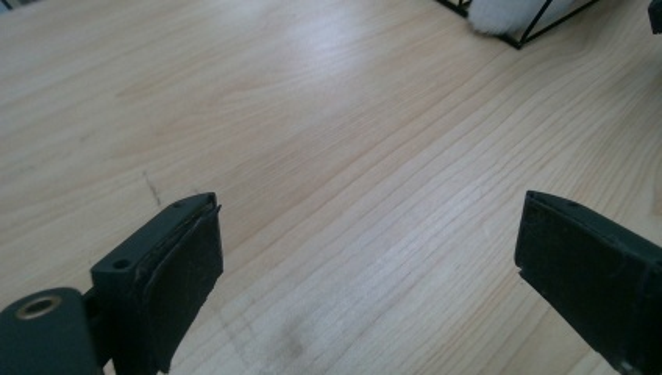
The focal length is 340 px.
farther one between the white beanie near x=506, y=14 and the point at x=224, y=225 - The white beanie near x=506, y=14.
the point at x=100, y=92 distance from lens - 9.9in.
larger camera distance the point at x=623, y=292 or the point at x=520, y=155 - The point at x=520, y=155.
depth reading for the point at x=16, y=169 - 8.5in.
measured depth of the point at x=562, y=230 - 3.1in.
